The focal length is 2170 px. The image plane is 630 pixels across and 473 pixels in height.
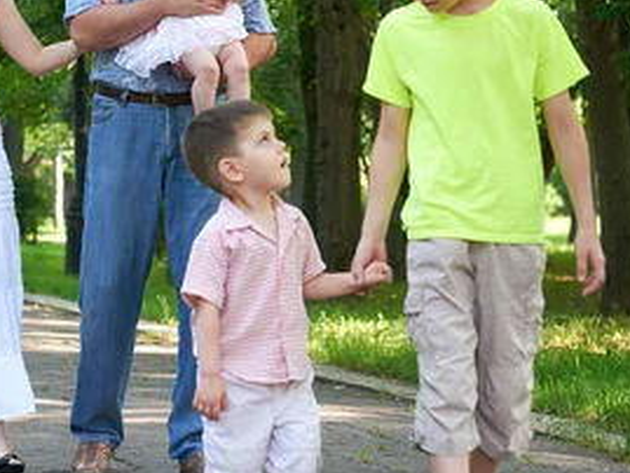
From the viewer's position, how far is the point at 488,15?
5.69m

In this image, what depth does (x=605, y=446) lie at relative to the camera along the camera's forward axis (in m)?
9.26

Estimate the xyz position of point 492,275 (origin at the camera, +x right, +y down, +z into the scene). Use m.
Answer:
(0.46, 0.10, 5.66)

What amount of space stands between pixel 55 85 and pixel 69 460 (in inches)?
922

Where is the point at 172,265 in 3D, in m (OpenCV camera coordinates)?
(-0.51, 0.10, 7.76)

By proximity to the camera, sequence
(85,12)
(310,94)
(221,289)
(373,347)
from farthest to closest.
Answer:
(310,94) → (373,347) → (85,12) → (221,289)

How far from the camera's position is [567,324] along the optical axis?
19.5 meters

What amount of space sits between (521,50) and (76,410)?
277 centimetres

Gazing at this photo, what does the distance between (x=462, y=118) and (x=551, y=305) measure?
18.5 m

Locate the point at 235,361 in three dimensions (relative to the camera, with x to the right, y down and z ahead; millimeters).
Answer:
(-205, 323, 5599)

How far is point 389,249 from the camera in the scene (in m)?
28.7

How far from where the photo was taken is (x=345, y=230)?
23960mm

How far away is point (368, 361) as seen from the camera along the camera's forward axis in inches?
531

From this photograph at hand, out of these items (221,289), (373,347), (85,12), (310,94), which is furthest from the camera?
(310,94)

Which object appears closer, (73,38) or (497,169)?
(497,169)

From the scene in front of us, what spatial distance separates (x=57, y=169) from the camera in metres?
76.0

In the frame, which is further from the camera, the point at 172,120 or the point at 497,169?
the point at 172,120

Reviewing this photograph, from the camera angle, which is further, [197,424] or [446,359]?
[197,424]

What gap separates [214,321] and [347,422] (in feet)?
15.3

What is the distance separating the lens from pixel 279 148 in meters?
5.66

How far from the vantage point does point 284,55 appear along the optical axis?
32107 millimetres

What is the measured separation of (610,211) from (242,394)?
53.2 feet

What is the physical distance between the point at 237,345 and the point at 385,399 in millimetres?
6180
